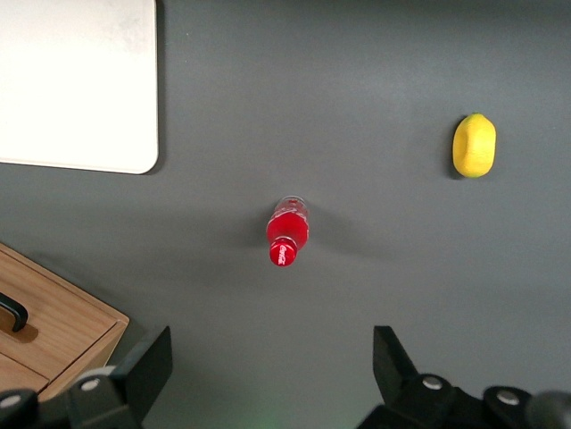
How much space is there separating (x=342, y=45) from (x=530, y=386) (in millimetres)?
637

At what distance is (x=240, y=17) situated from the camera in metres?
0.473

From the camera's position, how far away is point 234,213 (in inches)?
21.28

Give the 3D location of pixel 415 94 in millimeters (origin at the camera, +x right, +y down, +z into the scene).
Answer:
(177, -170, 483)

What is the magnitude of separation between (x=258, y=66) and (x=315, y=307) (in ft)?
1.261

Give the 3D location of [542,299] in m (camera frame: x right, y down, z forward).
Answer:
(0.403, 0.136, 0.544)

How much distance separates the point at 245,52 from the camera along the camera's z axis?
48.3cm

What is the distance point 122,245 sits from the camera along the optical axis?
0.566m

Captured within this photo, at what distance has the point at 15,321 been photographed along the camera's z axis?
0.453m

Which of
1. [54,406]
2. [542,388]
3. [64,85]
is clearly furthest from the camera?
[542,388]

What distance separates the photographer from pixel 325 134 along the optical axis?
50.3cm

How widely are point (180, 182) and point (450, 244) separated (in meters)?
0.429

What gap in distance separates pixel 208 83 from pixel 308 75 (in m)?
0.145

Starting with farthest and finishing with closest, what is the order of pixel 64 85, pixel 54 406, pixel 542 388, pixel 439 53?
pixel 542 388 > pixel 64 85 > pixel 439 53 > pixel 54 406

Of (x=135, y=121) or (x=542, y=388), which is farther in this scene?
(x=542, y=388)

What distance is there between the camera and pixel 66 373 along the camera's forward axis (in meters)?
0.448

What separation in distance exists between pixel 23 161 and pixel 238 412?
1.850ft

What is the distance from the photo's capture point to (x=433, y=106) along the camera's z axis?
485 millimetres

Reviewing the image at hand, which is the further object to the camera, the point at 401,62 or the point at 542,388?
the point at 542,388

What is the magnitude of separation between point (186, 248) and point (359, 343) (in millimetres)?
330

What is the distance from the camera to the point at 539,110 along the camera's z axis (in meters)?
0.478

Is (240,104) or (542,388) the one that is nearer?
(240,104)

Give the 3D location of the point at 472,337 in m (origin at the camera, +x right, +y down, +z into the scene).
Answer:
(0.303, 0.203, 0.566)
